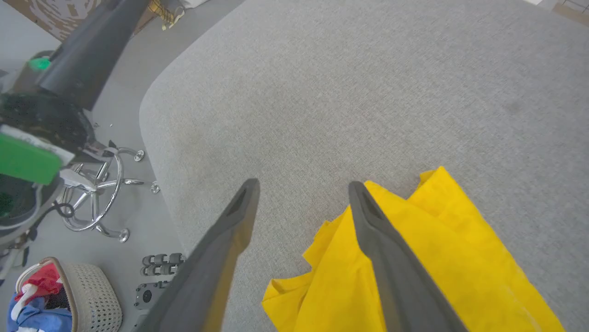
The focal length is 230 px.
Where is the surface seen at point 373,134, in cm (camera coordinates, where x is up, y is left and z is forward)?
(2.9, -7.8, 22.1)

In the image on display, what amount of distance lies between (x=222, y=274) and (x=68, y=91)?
0.129m

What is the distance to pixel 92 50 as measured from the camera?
12.4 cm

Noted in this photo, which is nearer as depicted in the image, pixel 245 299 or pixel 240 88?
pixel 245 299

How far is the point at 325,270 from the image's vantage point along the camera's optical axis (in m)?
0.172

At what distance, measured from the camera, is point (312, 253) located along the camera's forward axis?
7.54 inches

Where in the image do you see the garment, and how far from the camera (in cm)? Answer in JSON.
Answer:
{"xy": [441, 253], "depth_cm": 15.2}

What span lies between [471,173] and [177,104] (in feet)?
1.251

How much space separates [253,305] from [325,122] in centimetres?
19.6

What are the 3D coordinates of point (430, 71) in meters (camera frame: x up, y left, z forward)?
(0.096, -0.140, 0.229)

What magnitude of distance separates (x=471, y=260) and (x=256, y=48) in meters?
0.347

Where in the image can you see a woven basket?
(85, 299)

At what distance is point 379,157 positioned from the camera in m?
0.211

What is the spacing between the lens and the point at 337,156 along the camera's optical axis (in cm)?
22.5

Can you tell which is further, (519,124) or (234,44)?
(234,44)

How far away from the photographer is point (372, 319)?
6.14 inches

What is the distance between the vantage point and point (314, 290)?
169 mm

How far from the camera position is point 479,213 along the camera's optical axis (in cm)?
15.6
